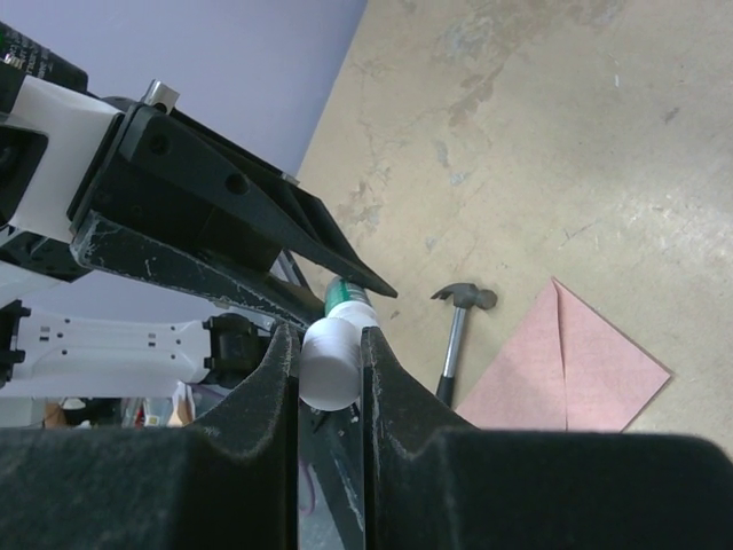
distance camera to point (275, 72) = 732 mm
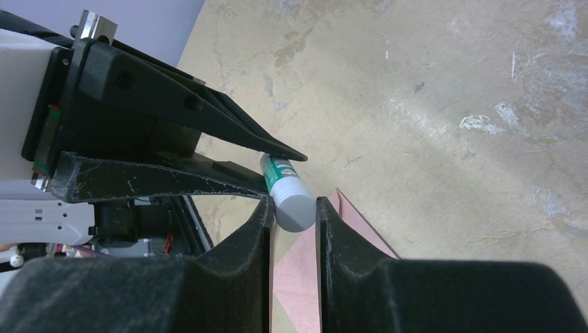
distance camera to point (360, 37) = 335 mm
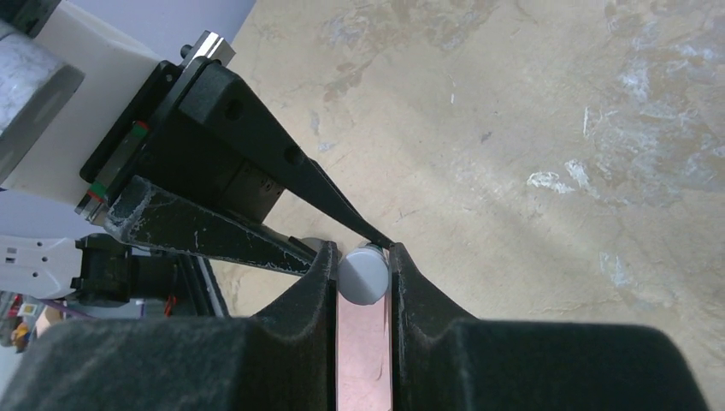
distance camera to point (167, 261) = 550 mm
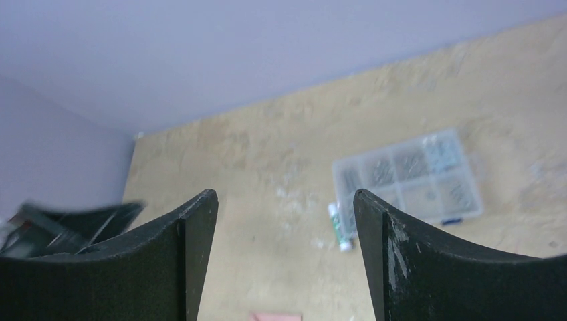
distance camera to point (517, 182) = 416 mm
